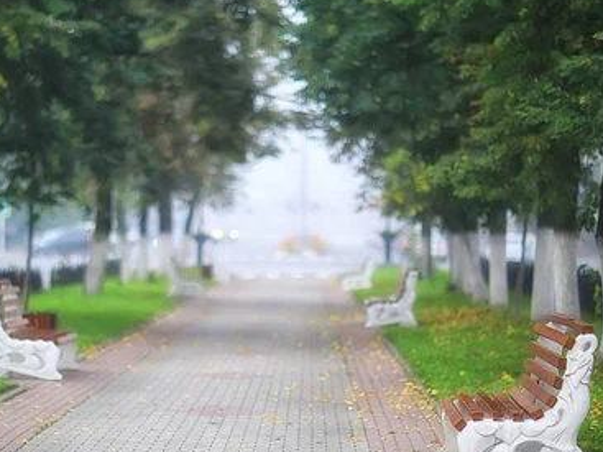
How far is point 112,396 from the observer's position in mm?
16078

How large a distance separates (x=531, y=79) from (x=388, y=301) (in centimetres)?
1144

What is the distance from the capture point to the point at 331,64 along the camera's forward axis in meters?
24.8

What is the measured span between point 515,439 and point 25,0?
1374cm

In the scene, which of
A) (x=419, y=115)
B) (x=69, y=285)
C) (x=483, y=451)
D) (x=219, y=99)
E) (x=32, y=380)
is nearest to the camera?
(x=483, y=451)

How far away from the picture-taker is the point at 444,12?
2019 centimetres

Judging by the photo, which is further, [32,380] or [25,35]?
[25,35]

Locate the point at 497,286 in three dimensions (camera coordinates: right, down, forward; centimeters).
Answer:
(409, 127, 3219)

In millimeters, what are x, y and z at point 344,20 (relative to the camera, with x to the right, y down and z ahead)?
(682, -3291, 24640)

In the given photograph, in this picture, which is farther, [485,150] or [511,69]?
[485,150]

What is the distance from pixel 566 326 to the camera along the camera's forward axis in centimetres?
1111

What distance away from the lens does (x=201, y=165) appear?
1851 inches

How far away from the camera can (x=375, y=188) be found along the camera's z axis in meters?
38.3

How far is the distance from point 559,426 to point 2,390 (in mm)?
7756

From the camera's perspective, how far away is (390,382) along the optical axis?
59.0ft

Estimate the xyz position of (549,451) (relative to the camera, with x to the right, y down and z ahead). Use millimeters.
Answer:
(1651, 1499, 10229)

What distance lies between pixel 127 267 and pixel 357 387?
3528 centimetres

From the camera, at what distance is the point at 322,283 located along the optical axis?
55.4 m

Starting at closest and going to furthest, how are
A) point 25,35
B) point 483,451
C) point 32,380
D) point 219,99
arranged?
point 483,451, point 32,380, point 25,35, point 219,99

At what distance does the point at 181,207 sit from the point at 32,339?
42.2m

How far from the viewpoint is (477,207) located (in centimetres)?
2758

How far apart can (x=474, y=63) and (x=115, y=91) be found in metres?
9.89
